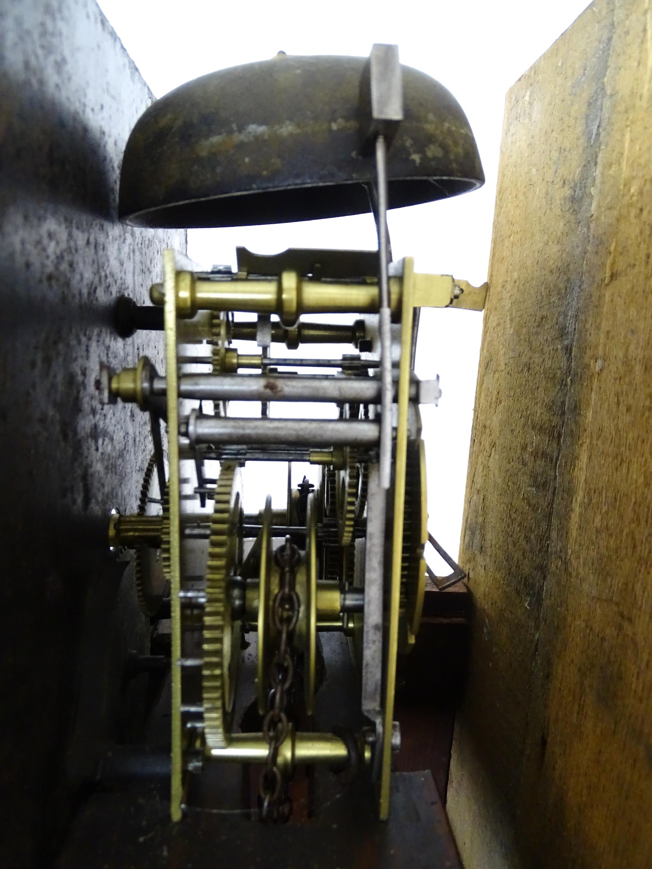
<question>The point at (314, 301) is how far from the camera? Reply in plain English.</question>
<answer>The point at (314, 301) sits 25.3 centimetres from the camera.</answer>
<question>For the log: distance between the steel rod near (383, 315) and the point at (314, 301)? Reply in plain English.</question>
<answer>The Euclidean distance from the steel rod near (383, 315) to the point at (314, 301) measures 2.4 centimetres.</answer>
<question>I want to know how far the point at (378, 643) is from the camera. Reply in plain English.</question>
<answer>The depth at the point at (378, 643) is 26.8 centimetres.</answer>
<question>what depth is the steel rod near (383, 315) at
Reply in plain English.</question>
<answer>The z-distance from the camera to the steel rod near (383, 315) is 24.0 centimetres.</answer>
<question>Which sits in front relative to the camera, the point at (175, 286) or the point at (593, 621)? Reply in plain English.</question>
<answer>Between the point at (175, 286) and the point at (593, 621), the one that comes first in depth is the point at (175, 286).</answer>
